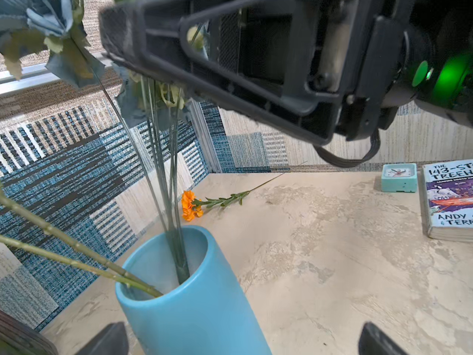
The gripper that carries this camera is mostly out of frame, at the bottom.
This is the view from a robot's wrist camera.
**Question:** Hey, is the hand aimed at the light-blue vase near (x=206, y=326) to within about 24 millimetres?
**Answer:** No

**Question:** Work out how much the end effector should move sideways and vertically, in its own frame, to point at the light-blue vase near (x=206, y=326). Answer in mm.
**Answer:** left: 20 / down: 49

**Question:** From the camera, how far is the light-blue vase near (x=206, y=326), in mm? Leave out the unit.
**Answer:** 154

